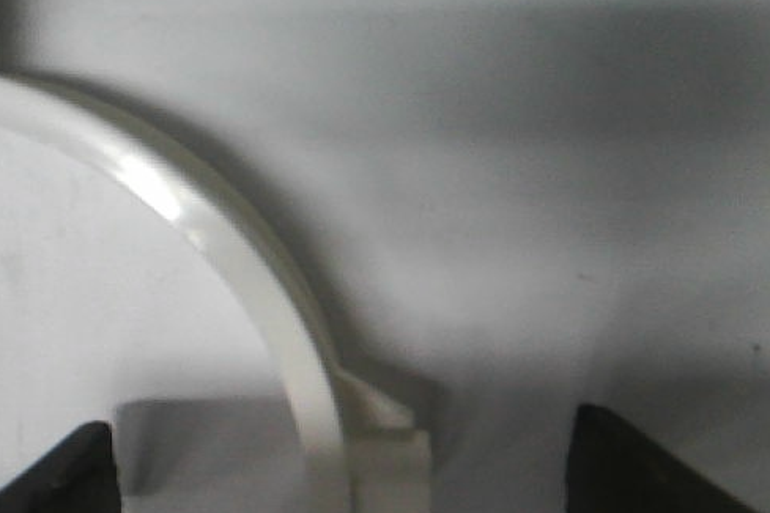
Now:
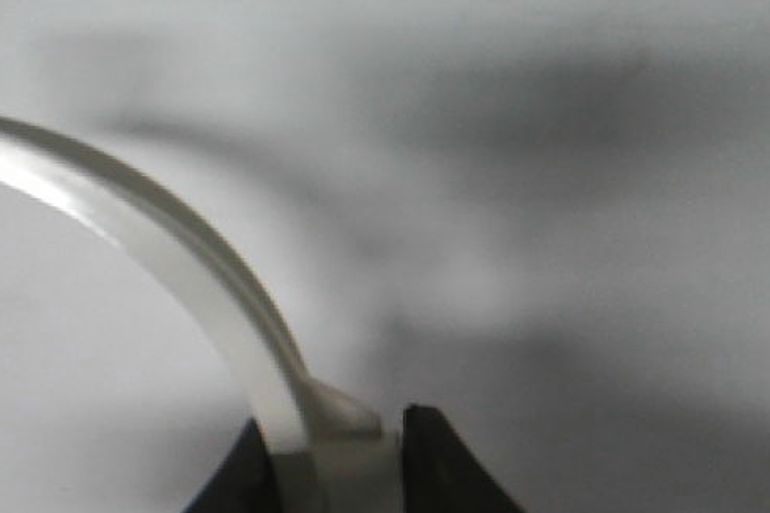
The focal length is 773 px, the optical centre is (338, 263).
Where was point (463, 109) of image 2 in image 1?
out of view
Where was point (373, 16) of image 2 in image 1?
out of view
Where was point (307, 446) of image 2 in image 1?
moved
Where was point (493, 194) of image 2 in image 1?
out of view
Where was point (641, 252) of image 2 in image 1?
out of view
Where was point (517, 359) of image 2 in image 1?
out of view
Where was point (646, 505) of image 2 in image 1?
out of view
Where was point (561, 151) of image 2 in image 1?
out of view
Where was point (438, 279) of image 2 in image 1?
out of view
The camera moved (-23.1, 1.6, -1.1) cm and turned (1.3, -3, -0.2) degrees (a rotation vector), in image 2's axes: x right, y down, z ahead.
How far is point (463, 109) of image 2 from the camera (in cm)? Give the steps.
In image 1: out of view, so can't triangulate
Depth by eye ≈ 14.8 cm
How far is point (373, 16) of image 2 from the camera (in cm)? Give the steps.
In image 1: out of view, so can't triangulate
Depth by eye ≈ 14.7 cm
